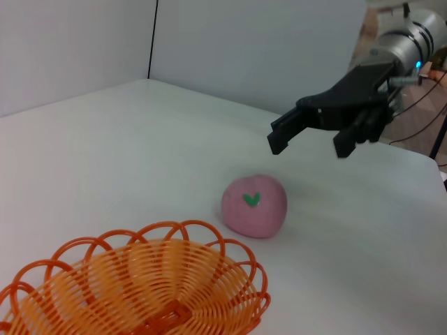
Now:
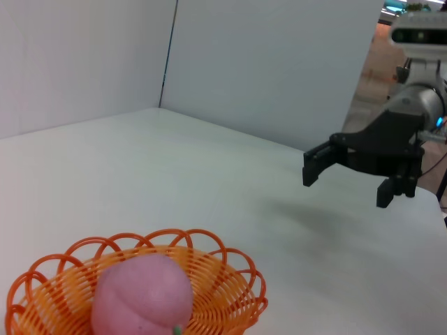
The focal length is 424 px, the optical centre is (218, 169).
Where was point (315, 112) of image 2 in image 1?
[310, 77]
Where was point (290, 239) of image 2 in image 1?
[289, 218]
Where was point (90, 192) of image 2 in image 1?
[79, 177]
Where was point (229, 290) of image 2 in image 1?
[229, 284]
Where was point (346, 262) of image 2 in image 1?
[347, 239]
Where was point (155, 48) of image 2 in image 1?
[140, 15]
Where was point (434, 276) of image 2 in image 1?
[438, 250]
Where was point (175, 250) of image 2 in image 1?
[170, 244]
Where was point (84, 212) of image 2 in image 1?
[74, 201]
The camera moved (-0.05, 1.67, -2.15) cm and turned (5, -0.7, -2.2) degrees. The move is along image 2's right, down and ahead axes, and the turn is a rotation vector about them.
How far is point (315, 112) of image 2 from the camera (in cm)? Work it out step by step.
Same point in image 1: (310, 77)
Lens distortion: small
Without the rotation = (310, 77) rotated by (-5, 0.7, 2.2) degrees = (317, 119)
Parallax in y = 119 - 112 = 7 px, too small to triangulate
Estimated depth ≈ 78.6 cm
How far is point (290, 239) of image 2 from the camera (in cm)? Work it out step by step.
Same point in image 1: (289, 218)
Lens distortion: small
Without the rotation = (289, 218) rotated by (-5, 0.7, 2.2) degrees = (293, 259)
Parallax in y = 259 - 239 = 20 px
Pixels from centre = 259 - 169 = 90 px
Depth = (focal length * move down - pixels from centre * move ahead) / parallax = (424 * 1.67 - 90 * (-2.15)) / 20 = (708.08 - (-193.5)) / 20 = 901.58 / 20 = 45.1 cm
